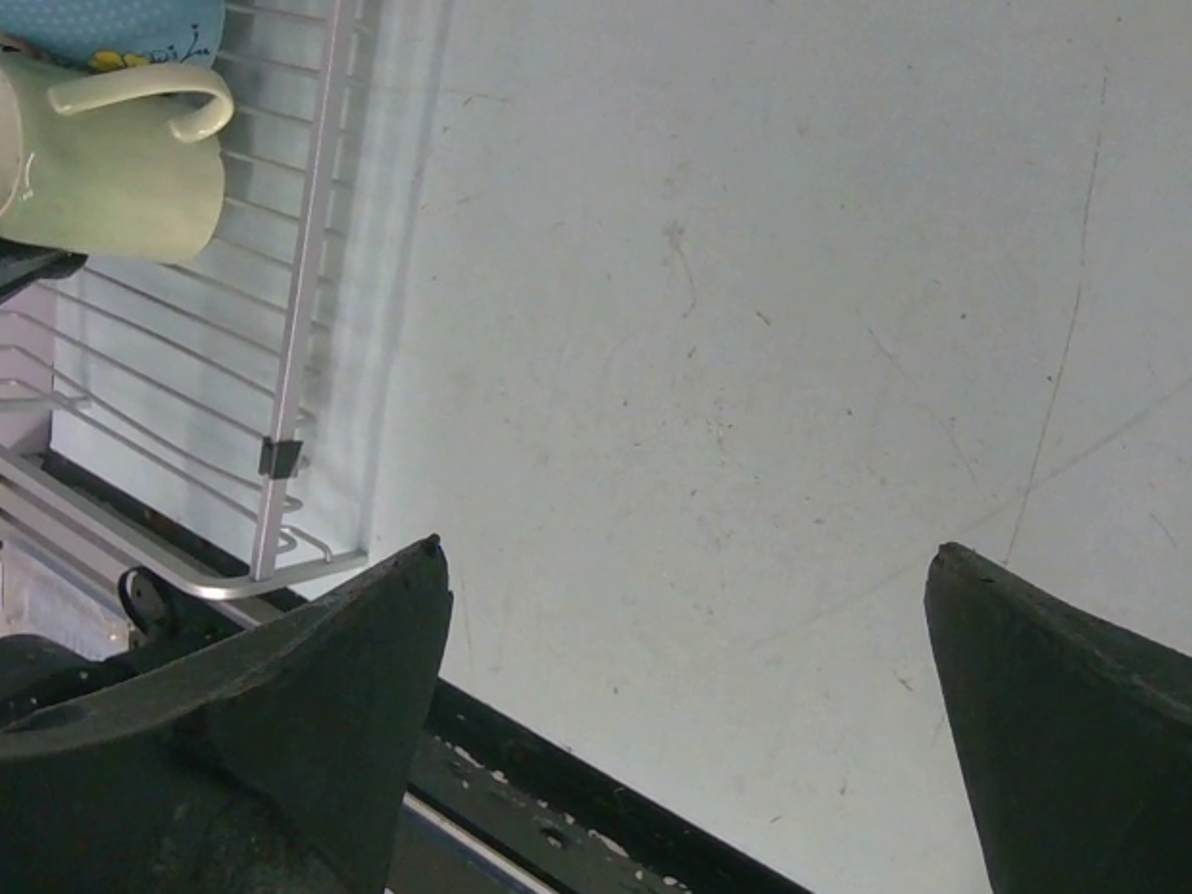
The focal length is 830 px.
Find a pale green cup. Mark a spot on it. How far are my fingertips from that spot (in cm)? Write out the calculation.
Where the fingertips would meet: at (686, 556), depth ≈ 14.9 cm
Pale green cup: at (79, 158), depth ≈ 37.8 cm
Ahead = object depth − fingertip depth = 37.8 − 14.9 = 22.9 cm
Right of the fingertips ≈ -28.3 cm
Down from the fingertips ≈ -15.7 cm
Straight-line distance = √(ahead² + right² + down²) = √(22.9² + (-28.3)² + (-15.7)²) = 39.6 cm
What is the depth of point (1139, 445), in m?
0.29
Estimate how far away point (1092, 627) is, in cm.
10.1
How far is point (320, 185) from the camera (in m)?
0.38
